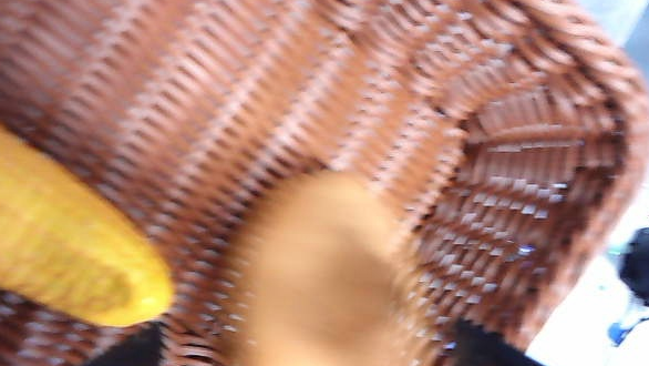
<question>Tell me if the basket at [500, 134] is further right than the fingers. (Y/N)</question>
<answer>Y.</answer>
<question>If I want the jaws centered on the corn vertically in the wrist view, how far up or down do I go? (in m)</question>
<answer>0.02m up.</answer>
<question>Do the fingers need to come up or go down in the wrist cam's view to aim at the basket?</question>
<answer>Up.</answer>
<question>I need to line up with the corn. How far sideways? (in m)</question>
<answer>0.08m left.</answer>
<question>remaining gripper advance to the orange-brown potato? (in m)</question>
<answer>0.06m.</answer>
<question>For this image, determine the depth of the basket. (in m)</question>
<answer>0.23m.</answer>
